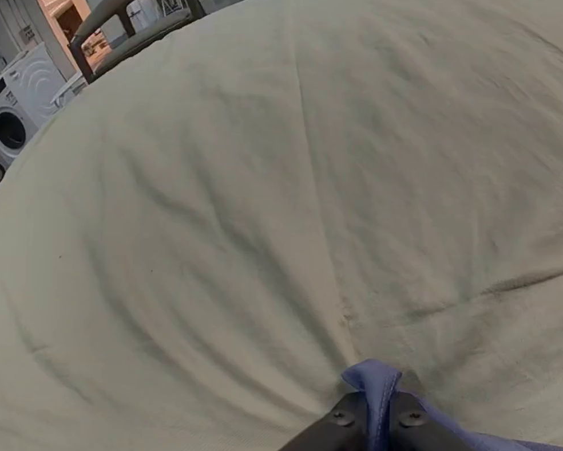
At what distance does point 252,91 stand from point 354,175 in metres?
0.137

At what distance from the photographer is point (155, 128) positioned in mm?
278

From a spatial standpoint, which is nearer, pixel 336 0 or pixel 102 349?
pixel 102 349

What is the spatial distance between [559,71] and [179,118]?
291 mm

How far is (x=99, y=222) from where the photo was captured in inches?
8.59

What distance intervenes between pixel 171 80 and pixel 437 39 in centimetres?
29.4

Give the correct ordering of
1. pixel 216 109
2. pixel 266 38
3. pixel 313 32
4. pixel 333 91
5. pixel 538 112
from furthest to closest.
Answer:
pixel 266 38 > pixel 313 32 > pixel 216 109 > pixel 333 91 > pixel 538 112

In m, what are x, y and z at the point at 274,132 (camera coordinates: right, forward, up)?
(-0.006, 0.193, 0.056)

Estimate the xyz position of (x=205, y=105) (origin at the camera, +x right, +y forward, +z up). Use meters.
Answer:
(-0.068, 0.262, 0.099)

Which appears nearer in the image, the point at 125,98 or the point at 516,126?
the point at 516,126

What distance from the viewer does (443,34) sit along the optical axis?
216 millimetres

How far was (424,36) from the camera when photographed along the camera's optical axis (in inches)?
8.70

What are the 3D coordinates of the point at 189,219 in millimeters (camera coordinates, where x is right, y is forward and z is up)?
(-50, 173, 4)

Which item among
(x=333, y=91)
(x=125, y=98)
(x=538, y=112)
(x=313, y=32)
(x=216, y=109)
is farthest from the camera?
(x=125, y=98)

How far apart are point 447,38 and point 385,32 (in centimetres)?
5.6

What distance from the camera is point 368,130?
0.163 metres

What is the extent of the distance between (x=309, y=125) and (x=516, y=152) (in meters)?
0.113

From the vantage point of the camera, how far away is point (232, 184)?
0.577ft

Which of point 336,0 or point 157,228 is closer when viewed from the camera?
point 157,228

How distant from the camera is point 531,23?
0.199 metres

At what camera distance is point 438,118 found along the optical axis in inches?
5.93

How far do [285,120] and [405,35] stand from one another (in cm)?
14.0

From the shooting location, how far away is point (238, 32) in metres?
0.404
